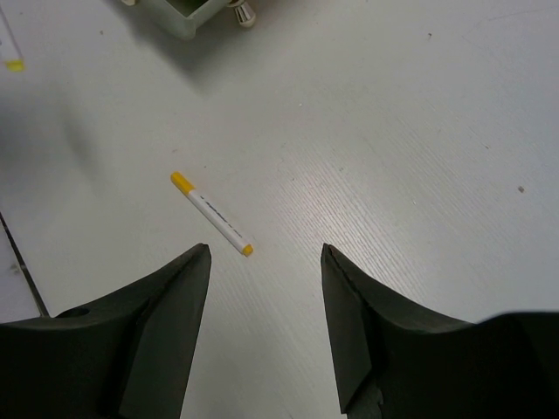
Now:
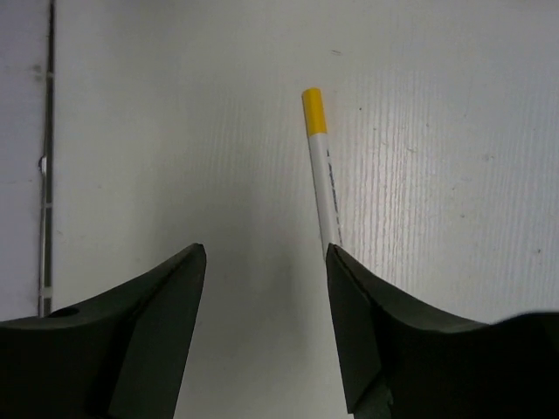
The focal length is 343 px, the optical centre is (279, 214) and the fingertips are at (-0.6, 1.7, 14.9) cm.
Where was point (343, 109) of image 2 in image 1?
[196, 172]
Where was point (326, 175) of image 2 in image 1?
[208, 208]
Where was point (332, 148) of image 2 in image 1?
[203, 194]
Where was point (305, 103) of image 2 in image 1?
[174, 181]
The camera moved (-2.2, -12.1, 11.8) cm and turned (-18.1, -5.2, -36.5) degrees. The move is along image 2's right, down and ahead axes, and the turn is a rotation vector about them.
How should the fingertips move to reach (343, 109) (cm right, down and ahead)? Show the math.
Same point in image 1: (196, 172)
Lens distortion: small
With the camera's turn undone = (196, 172) rotated by (18.1, 5.2, 36.5) degrees = (300, 25)
Shift in y = 25 - 109 = -84 px
Pixels from centre = 25 - 214 = -189 px
Depth = (focal length * move down - pixels from centre * move ahead) / shift = (343 * (-12.1) - (-189) * 11.8) / (-84) = (-4150.3 - (-2230.2)) / (-84) = -1920.1 / (-84) = 22.9 cm
Right of the camera = (x - centre x) * depth / focal length = (343 - 279) * 22.9 / 343 = 4.3 cm
Down from the camera = (y - centre y) * depth / focal length = (109 - 214) * 22.9 / 343 = -7.0 cm
Offset = (right, down, depth) - fingertips = (4.3, -7.0, 22.9) - (-0.6, 1.7, 14.9) = (4.9, -8.7, 8.0) cm
Between the fingers? no
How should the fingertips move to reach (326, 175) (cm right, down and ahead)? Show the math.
Same point in image 1: (208, 208)
Lens distortion: small
With the camera's turn undone = (208, 208) rotated by (18.1, 5.2, 36.5) degrees = (288, 68)
Shift in y = 68 - 175 = -107 px
Pixels from centre = 68 - 214 = -146 px
Depth = (focal length * move down - pixels from centre * move ahead) / shift = (343 * (-12.1) - (-146) * 11.8) / (-107) = (-4150.3 - (-1722.8)) / (-107) = -2427.5 / (-107) = 22.7 cm
Right of the camera = (x - centre x) * depth / focal length = (326 - 279) * 22.7 / 343 = 3.1 cm
Down from the camera = (y - centre y) * depth / focal length = (175 - 214) * 22.7 / 343 = -2.6 cm
Offset = (right, down, depth) - fingertips = (3.1, -2.6, 22.7) - (-0.6, 1.7, 14.9) = (3.7, -4.3, 7.8) cm
Between the fingers? no
